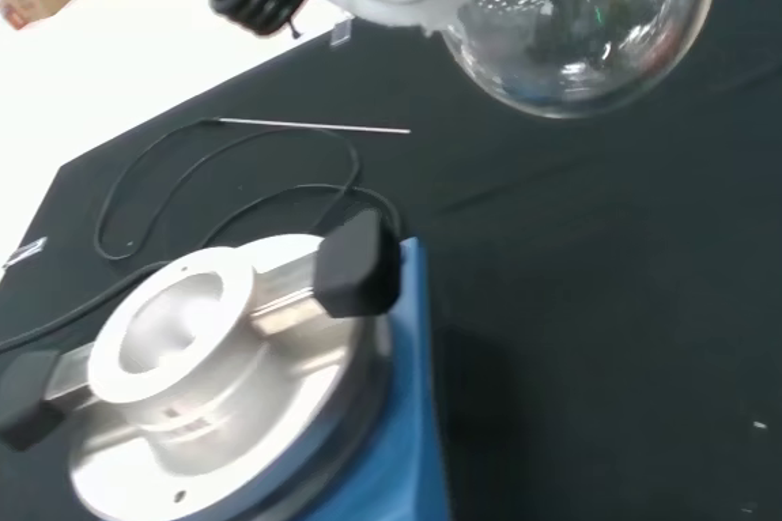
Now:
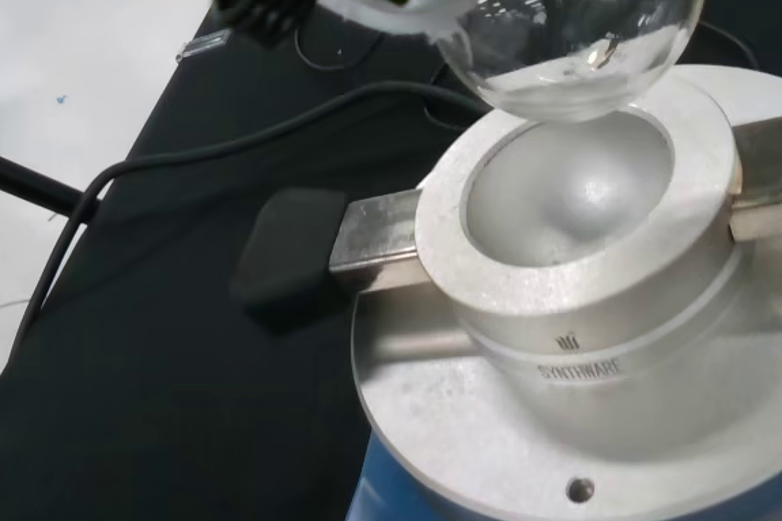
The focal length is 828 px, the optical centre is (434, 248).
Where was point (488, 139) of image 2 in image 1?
[141, 300]
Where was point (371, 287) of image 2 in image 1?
[77, 407]
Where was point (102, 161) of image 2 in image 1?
out of view
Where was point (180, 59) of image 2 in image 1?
[6, 267]
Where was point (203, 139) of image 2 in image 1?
[19, 331]
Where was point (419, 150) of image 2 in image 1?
hidden
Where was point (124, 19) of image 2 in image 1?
out of view
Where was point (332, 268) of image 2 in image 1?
[47, 398]
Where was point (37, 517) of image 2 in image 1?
out of view
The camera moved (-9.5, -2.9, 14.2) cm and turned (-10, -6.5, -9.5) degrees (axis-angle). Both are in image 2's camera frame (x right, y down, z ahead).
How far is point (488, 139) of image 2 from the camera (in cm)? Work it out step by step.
Match in image 1: (141, 300)
Lens distortion: small
Corrected for the turn = (141, 300) rotated by (10, 6.5, 9.5) degrees = (248, 116)
Disparity in x = 248 - 488 = -240 px
Pixels from centre = 248 - 434 = -186 px
Depth = (focal length * move right - pixels from centre * move ahead) / disparity = (828 * (-9.5) - (-186) * 14.2) / (-240) = (-7866 - (-2641.2)) / (-240) = -5224.8 / (-240) = 21.8 cm
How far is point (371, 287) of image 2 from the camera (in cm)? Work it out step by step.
Match in image 1: (77, 407)
Lens distortion: small
Corrected for the turn = (77, 407) rotated by (10, 6.5, 9.5) degrees = (179, 208)
Disparity in x = 179 - 371 = -192 px
Pixels from centre = 179 - 434 = -255 px
Depth = (focal length * move right - pixels from centre * move ahead) / disparity = (828 * (-9.5) - (-255) * 14.2) / (-192) = (-7866 - (-3621)) / (-192) = -4245 / (-192) = 22.1 cm
